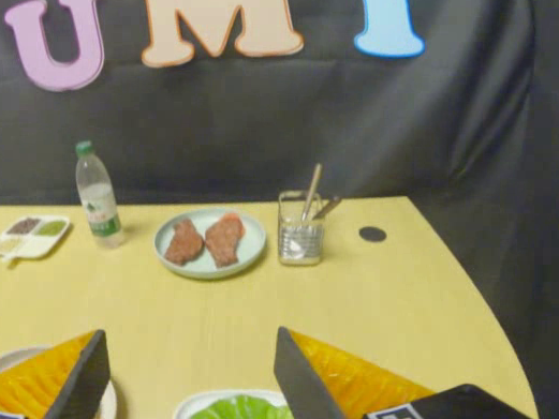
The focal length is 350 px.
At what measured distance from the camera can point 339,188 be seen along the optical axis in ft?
2.82

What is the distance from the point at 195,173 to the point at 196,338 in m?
0.50

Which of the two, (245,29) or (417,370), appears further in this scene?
(245,29)

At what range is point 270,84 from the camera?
73.4cm

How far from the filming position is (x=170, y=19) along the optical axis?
0.63 meters

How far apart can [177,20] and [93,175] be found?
42.9cm

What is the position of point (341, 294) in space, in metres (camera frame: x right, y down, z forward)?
(0.103, 0.152, 0.541)

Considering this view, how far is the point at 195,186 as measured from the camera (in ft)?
2.78

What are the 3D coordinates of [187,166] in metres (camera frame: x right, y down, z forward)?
(-0.219, -0.119, 0.817)

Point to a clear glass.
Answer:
(299, 233)

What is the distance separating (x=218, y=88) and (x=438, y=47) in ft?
1.77

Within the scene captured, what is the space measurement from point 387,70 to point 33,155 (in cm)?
92.7

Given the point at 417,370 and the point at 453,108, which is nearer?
the point at 417,370

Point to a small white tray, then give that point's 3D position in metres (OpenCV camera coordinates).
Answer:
[185,413], at (-0.090, 0.264, 0.323)

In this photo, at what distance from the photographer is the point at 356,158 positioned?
2.712ft

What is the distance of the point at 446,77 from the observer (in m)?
0.71

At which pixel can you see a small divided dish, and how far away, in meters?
[32, 236], 0.610 meters

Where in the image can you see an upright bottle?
[97,196]

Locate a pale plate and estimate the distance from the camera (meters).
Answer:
[247,255], 0.608 meters

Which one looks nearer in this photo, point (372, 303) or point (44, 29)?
point (372, 303)

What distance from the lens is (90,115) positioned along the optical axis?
2.373ft

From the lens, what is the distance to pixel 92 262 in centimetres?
57.7
